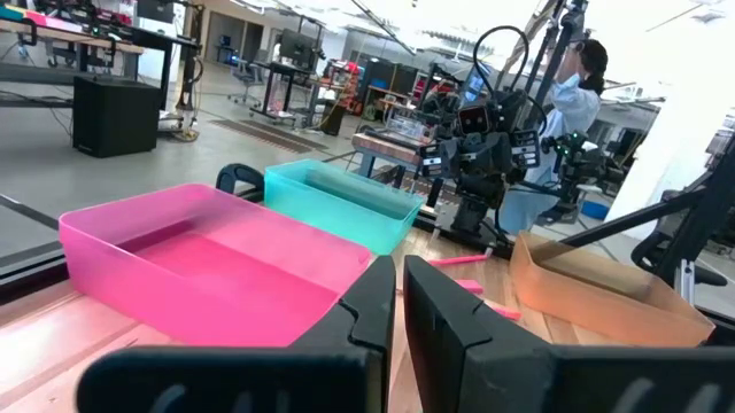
- point (176, 126)/point (310, 55) closer to camera: point (176, 126)
- closest to lens, point (462, 235) or point (654, 369): point (654, 369)
- point (95, 149) camera depth: 2.9 meters
- direct distance point (44, 23)–point (95, 149): 1.0 meters
- camera depth of point (44, 23): 2.1 meters
- point (85, 191) observed depth: 2.3 meters
